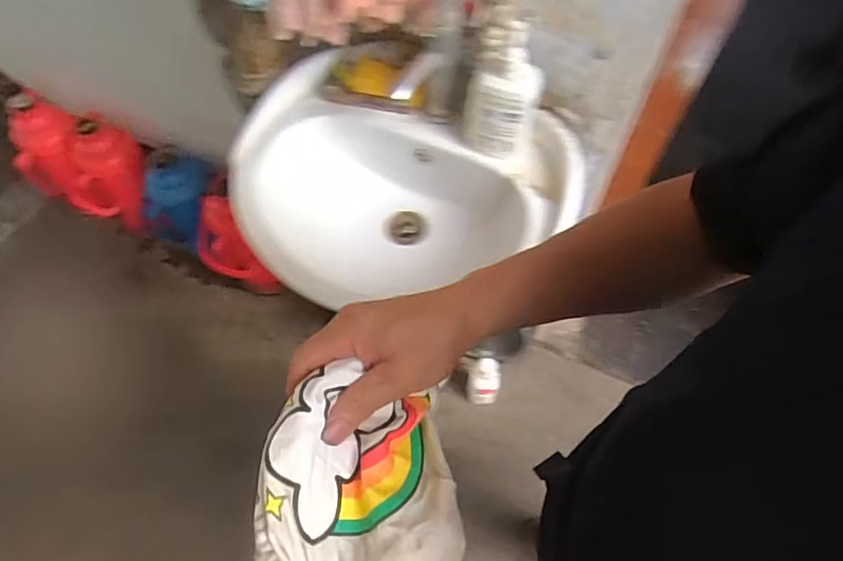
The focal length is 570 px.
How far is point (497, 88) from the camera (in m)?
0.737
